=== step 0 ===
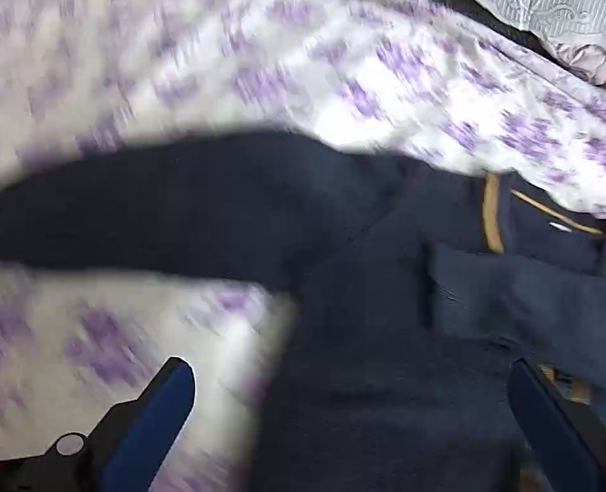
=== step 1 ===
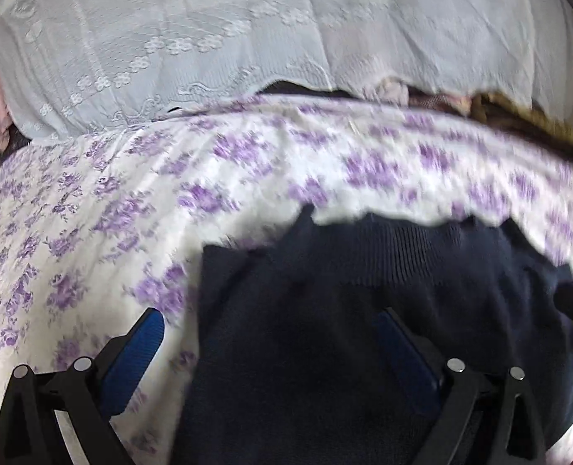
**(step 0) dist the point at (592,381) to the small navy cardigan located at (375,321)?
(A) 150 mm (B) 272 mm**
A

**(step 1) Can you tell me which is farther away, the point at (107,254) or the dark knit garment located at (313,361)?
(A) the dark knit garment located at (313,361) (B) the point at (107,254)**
B

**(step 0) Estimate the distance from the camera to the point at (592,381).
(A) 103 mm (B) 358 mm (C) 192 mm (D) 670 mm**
C

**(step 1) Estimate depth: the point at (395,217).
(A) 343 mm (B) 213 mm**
B

